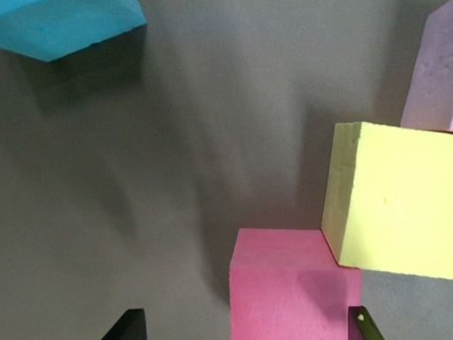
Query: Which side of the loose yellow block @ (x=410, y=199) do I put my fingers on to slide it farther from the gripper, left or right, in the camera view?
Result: left
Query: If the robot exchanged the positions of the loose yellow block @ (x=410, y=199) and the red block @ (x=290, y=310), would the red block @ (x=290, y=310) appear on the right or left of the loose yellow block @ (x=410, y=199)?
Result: right
